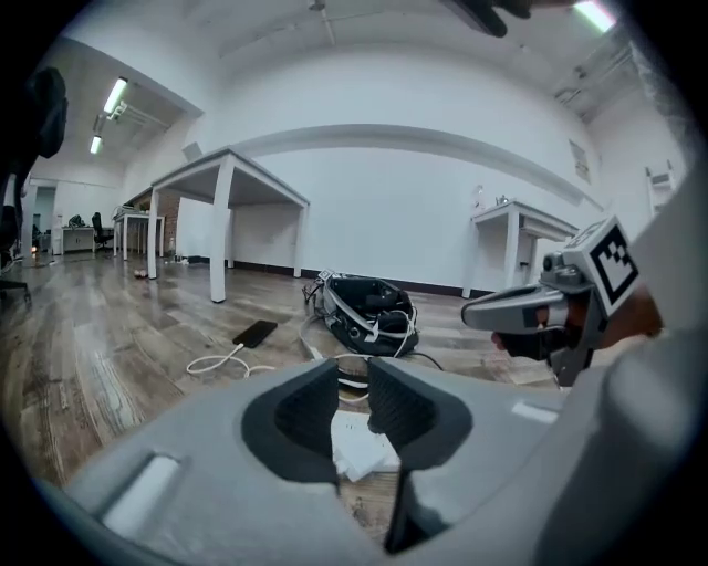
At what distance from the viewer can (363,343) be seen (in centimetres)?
46.8

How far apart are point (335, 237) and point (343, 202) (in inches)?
13.25

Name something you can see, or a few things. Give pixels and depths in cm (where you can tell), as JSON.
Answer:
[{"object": "strip", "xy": [358, 447]}, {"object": "dark phone", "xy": [256, 332], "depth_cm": 50.7}]

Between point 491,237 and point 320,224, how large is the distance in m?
1.665

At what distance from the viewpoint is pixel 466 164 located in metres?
1.254

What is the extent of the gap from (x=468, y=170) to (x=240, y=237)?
2542 mm

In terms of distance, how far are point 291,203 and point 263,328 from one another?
142.6cm

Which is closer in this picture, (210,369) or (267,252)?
(210,369)

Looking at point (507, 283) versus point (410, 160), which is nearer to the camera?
point (507, 283)

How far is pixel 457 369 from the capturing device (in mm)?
413

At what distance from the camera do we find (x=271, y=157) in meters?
1.538

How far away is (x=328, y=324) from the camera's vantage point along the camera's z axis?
2.027 ft

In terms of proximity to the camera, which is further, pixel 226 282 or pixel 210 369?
pixel 226 282

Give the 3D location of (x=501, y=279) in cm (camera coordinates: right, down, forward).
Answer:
(147.0, -0.7, 134.8)

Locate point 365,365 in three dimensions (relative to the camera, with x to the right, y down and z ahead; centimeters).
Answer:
(3.2, 23.6, 43.0)

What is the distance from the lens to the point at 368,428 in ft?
0.699

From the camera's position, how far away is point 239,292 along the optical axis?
930 mm

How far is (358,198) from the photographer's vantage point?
147.0 centimetres
